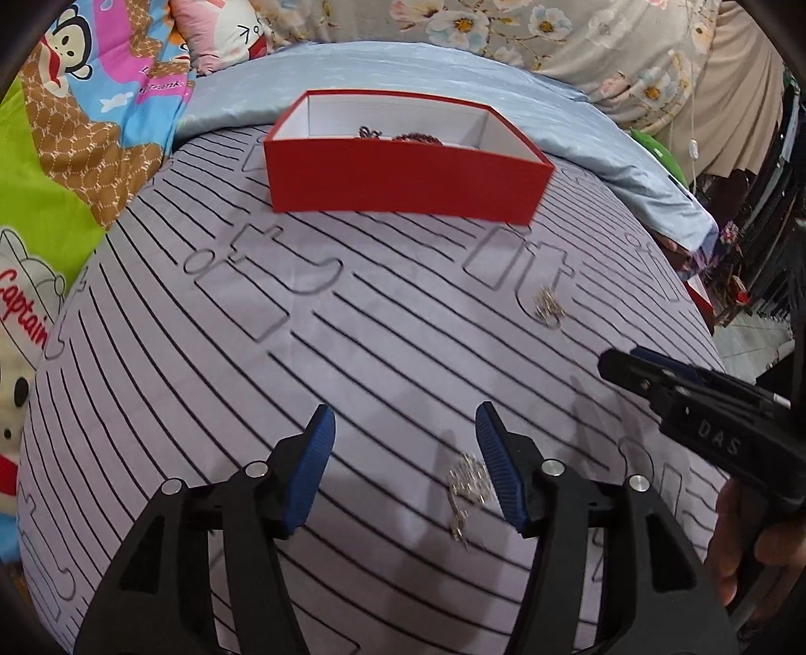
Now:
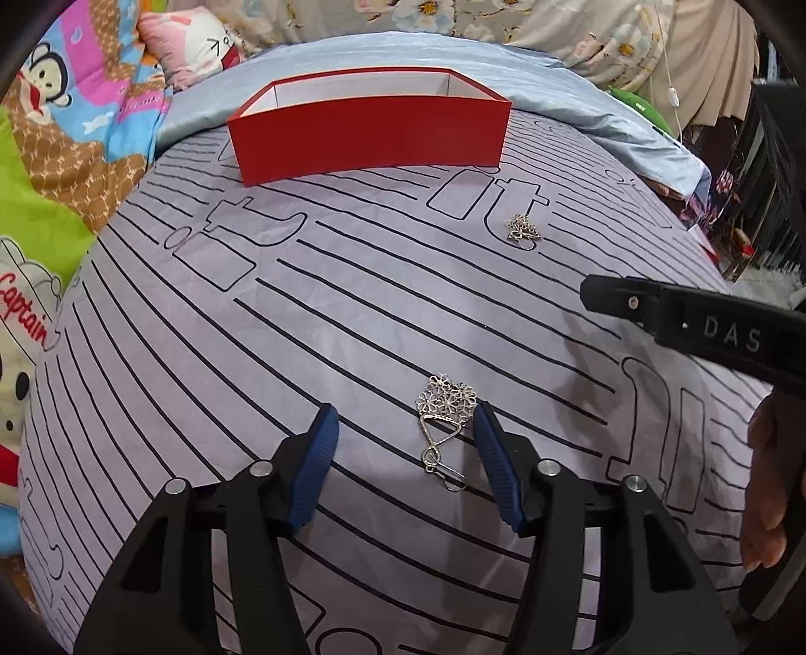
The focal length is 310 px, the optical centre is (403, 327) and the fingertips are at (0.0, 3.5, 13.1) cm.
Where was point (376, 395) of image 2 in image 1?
[397, 459]
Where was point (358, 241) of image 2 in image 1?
[397, 304]
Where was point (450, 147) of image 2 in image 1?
[488, 204]
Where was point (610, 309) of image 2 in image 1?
[621, 389]
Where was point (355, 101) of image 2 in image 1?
[398, 146]
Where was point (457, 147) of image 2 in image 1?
[495, 204]
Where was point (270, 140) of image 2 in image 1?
[305, 170]
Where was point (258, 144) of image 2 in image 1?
[292, 172]
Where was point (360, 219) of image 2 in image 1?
[399, 278]
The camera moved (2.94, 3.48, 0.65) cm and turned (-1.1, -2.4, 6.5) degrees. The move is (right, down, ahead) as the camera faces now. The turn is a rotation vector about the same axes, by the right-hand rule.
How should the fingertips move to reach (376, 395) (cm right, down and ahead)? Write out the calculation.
Match in image 1: (397, 459)
Lens distortion: too large to triangulate
Estimated depth ≈ 13.1 cm
Right of the camera = (x - centre x) · depth / focal length = (376 - 403) · 13.1 / 310 = -1.1 cm
Down from the camera = (y - centre y) · depth / focal length = (395 - 327) · 13.1 / 310 = 2.9 cm
Offset = (right, down, depth) - fingertips = (-1.1, 2.9, 13.1) - (0.0, 3.5, 13.1) = (-1.1, -0.6, 0.0) cm
Between the fingers? yes
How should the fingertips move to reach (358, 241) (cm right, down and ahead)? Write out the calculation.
Match in image 1: (397, 304)
Lens distortion: small
Corrected for the turn = (397, 304) rotated by (1.1, 2.4, -6.5) degrees = (407, 298)
Parallax in y = 298 - 241 = 57 px
Pixels from centre = 298 - 327 = -29 px
Depth = (focal length · move down - pixels from centre · move ahead) / parallax = (310 · 3.48 - (-29) · 0.65) / 57 = (1078.8 - (-18.85)) / 57 = 1097.65 / 57 = 19.3 cm
Right of the camera = (x - centre x) · depth / focal length = (358 - 403) · 19.3 / 310 = -2.8 cm
Down from the camera = (y - centre y) · depth / focal length = (241 - 327) · 19.3 / 310 = -5.4 cm
Offset = (right, down, depth) - fingertips = (-2.8, -5.4, 19.3) - (0.0, 3.5, 13.1) = (-2.8, -8.9, 6.2) cm
Between the fingers? no
